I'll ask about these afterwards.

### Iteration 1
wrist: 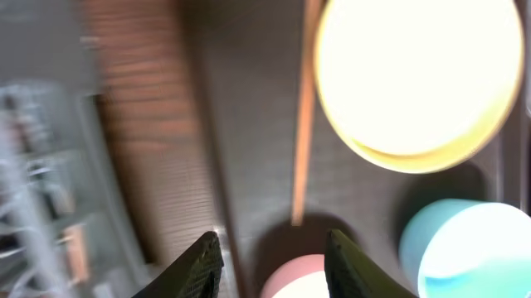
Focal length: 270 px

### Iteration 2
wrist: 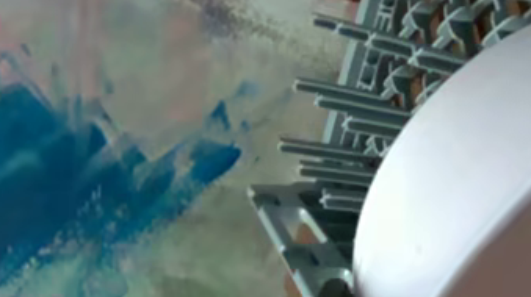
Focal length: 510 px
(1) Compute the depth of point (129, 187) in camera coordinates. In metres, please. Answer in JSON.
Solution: {"result_m": 0.565}
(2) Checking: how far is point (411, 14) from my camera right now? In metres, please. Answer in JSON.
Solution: {"result_m": 0.378}

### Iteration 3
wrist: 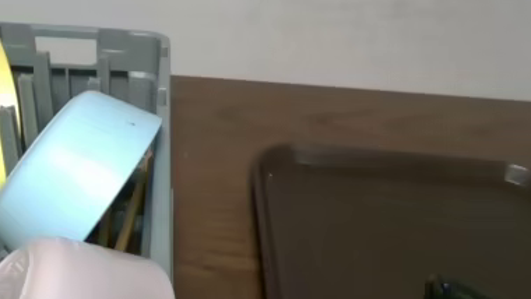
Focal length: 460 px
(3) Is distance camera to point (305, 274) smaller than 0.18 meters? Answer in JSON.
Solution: {"result": false}
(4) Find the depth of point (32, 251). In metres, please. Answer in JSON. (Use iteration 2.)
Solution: {"result_m": 0.568}
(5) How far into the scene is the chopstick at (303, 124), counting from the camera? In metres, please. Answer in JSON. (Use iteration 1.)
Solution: {"result_m": 0.235}
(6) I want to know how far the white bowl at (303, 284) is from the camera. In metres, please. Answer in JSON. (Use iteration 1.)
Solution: {"result_m": 0.212}
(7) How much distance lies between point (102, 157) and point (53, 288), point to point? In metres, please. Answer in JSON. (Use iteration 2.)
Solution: {"result_m": 0.157}
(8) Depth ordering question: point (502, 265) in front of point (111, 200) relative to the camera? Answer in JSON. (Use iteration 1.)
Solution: {"result": false}
